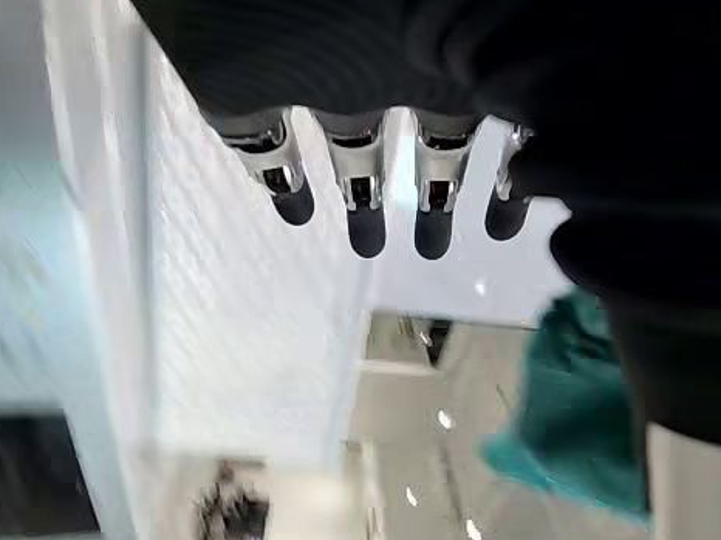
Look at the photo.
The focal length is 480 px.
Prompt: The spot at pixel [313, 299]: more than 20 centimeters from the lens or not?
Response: yes

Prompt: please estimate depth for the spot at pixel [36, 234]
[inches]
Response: 10.1 inches

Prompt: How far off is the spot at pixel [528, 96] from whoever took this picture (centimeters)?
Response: 6.7 centimeters

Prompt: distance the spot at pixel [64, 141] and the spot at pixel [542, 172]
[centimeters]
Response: 23.6 centimeters

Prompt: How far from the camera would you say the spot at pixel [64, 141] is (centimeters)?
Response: 24.0 centimeters

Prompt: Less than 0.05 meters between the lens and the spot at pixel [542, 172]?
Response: no

